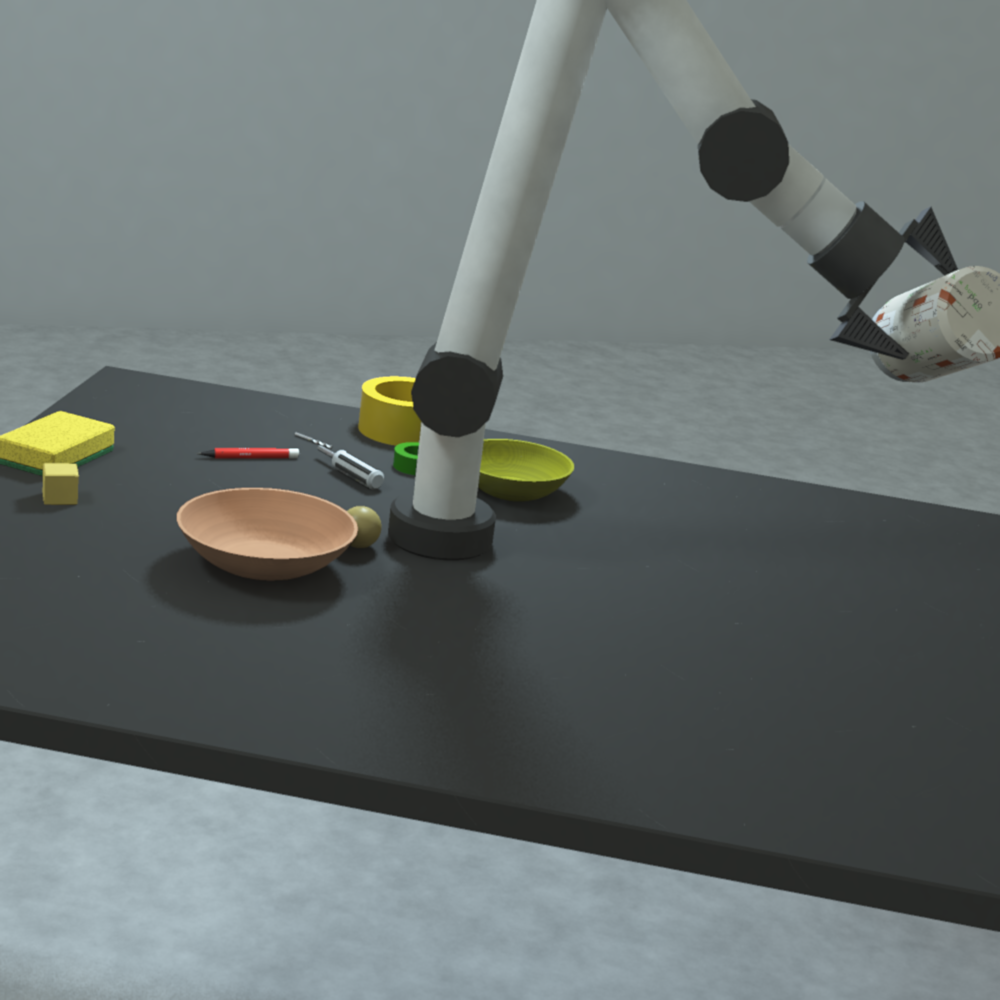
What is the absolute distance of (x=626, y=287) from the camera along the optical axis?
207.25 inches

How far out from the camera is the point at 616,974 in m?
2.344

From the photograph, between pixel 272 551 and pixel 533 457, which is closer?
pixel 272 551

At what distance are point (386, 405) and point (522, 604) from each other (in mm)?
421

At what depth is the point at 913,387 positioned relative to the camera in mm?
5251

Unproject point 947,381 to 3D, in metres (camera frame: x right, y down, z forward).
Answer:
(1.400, -0.371, 5.361)

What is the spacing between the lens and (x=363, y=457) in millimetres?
1864

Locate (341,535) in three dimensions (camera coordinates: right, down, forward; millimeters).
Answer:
(-147, 33, 1588)

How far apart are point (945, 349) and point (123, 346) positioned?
3.500 metres

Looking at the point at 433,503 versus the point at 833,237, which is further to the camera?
the point at 433,503

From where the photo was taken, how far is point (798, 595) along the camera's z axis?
165.4 cm

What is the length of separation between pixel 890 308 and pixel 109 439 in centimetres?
79.9

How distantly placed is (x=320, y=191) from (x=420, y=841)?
2.694 metres

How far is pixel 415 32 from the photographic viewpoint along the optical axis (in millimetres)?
4771

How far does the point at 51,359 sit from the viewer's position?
14.778 ft

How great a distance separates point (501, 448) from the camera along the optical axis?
1861 mm

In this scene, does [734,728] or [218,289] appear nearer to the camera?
[734,728]

